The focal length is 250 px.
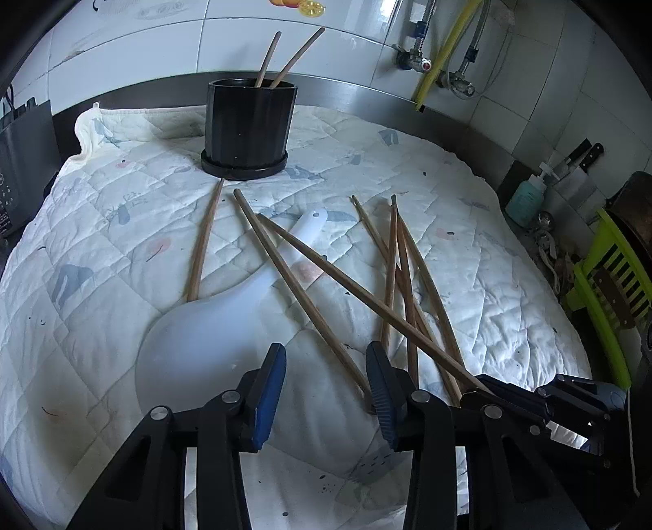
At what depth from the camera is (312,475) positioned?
0.337ft

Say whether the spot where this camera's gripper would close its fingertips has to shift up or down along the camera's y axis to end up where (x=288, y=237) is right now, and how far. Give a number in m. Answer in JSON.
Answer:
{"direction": "up", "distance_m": 0.072}

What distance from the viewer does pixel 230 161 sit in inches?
9.41

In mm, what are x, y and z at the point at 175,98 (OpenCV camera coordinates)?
(-243, -297, 264)

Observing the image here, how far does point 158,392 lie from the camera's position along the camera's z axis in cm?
10.5

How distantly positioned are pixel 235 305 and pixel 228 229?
0.085 metres

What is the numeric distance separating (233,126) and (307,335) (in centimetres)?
21.7

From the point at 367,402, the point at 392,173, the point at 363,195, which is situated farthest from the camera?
the point at 392,173

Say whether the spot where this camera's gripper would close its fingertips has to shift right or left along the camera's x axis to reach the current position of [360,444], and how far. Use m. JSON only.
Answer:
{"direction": "right", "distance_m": 0.019}

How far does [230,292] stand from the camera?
0.151 meters

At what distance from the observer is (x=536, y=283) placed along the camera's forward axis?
0.278m

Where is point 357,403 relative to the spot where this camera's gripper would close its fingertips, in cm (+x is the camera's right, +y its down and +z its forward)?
(1.8, 3.5, 0.3)

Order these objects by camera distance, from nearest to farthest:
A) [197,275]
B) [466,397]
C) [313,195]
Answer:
[466,397]
[197,275]
[313,195]

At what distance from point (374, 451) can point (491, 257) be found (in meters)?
0.274

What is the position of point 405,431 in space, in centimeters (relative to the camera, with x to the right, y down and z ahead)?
(2.4, 4.5, 6.4)

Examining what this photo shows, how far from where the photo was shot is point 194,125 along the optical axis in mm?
306

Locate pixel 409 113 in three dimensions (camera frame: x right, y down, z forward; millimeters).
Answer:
(177, -361, 425)

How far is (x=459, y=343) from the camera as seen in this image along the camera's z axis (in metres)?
0.176

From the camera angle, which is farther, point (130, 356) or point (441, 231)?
point (441, 231)

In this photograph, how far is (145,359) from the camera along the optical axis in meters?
0.113

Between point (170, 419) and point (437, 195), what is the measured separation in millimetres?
403

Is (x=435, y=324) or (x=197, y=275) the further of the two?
(x=435, y=324)

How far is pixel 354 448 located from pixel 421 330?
0.099m

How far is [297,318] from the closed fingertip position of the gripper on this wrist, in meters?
0.039

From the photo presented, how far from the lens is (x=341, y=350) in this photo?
0.495 ft

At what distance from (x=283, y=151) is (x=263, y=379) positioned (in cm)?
27.4
